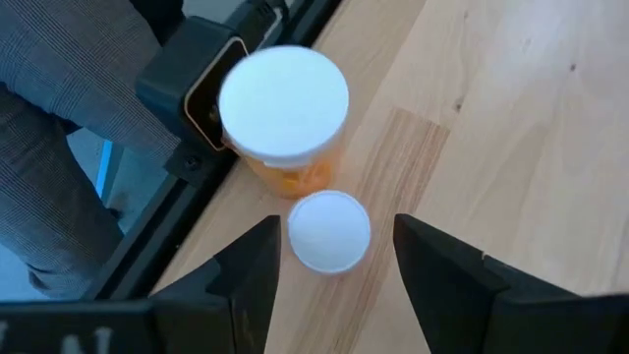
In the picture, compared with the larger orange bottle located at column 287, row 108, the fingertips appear lower.
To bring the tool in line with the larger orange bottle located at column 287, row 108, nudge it left.
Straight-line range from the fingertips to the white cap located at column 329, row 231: 1.2 cm.
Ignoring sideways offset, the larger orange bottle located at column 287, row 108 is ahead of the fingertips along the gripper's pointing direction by 1.5 cm.
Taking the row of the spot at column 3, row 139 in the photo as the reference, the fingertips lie below it.
